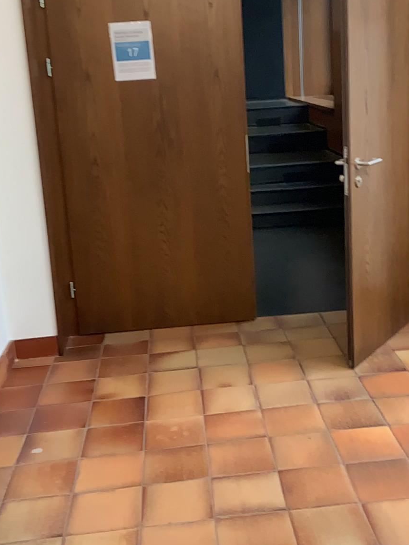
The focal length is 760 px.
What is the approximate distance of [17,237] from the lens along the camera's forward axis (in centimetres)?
396

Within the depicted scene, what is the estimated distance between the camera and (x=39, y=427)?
131 inches

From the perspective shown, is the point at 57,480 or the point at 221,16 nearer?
the point at 57,480

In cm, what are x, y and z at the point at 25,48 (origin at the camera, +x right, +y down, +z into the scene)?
(-88, -110, 370)

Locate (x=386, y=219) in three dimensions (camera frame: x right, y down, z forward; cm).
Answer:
(95, -27, 391)

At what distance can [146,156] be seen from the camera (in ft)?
13.7

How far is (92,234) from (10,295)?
1.86 ft

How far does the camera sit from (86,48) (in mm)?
3990

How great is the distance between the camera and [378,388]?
3471mm

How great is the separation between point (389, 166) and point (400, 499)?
6.32 feet

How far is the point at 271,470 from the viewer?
2862 millimetres

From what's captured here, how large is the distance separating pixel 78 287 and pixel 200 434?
1477mm

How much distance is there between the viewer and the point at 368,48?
11.3 ft

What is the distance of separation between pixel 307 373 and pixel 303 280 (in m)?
0.83

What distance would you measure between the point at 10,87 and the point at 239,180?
4.30 ft

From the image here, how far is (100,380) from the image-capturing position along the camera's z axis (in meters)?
3.77

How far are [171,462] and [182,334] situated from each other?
4.58ft

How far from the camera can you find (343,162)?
3.51 meters

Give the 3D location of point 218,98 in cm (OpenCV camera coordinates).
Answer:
(7, -95, 408)
